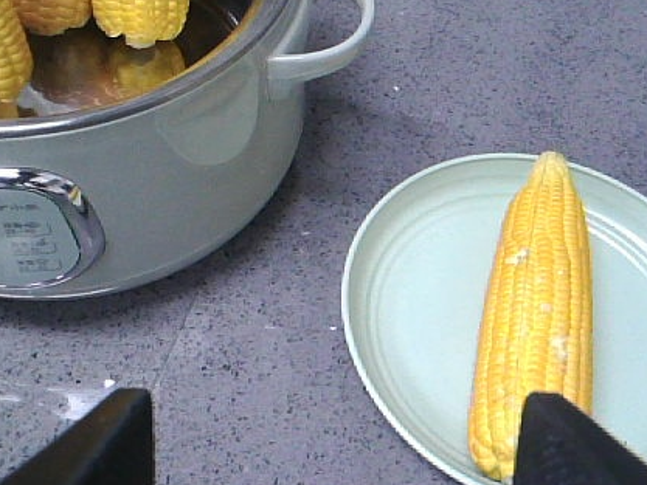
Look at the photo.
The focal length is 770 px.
**Question:** If an object sitting exactly at the photo's centre swapped places with the corn, which way would the corn move, left or right?
[a] right
[b] left
**Answer:** [b]

**Question:** If the gripper swept sideways toward the corn, which of its sides, left or right, would the gripper reach last, as seen from the camera?
[a] right
[b] left
**Answer:** [a]

